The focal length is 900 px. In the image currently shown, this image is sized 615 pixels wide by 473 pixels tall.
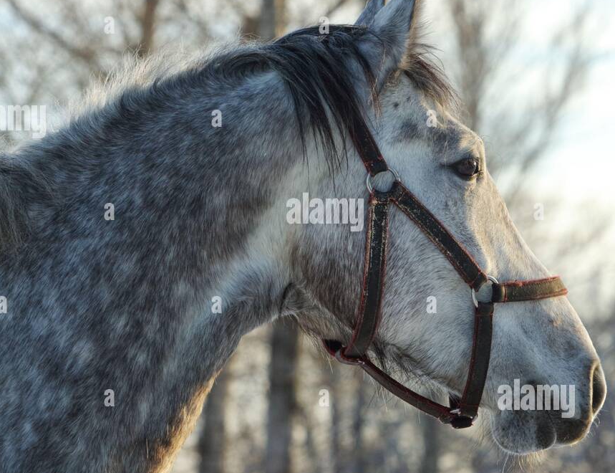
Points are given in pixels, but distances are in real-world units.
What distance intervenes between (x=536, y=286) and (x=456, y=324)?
34cm

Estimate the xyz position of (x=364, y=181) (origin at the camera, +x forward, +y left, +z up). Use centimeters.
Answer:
(310, -20, 19)

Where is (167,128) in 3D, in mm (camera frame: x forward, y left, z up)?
(3127, 484, 373)

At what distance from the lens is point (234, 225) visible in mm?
3012

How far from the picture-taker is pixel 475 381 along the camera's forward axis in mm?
3135

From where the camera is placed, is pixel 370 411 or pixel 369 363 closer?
pixel 369 363

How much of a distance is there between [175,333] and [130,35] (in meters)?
12.4

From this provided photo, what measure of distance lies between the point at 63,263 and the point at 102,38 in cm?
1224

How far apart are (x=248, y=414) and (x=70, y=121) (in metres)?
17.3

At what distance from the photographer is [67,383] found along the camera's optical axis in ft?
9.21

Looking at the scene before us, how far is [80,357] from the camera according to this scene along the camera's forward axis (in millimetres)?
2831

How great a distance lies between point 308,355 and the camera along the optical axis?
1709cm

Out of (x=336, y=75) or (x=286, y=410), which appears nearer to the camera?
(x=336, y=75)

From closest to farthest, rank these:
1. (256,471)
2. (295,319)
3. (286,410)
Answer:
(295,319), (286,410), (256,471)

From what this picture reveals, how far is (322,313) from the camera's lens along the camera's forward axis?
3233 mm

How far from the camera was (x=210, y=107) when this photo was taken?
3.17 m

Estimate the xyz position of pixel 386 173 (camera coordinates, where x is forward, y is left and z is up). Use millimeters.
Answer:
(3097, -272, 216)

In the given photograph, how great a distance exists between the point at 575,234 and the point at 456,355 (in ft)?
56.8

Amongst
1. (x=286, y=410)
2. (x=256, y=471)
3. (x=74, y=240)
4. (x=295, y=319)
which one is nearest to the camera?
(x=74, y=240)

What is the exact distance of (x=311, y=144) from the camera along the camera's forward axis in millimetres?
3091

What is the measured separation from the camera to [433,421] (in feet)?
56.7

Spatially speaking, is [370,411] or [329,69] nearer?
[329,69]

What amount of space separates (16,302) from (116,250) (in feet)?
1.16
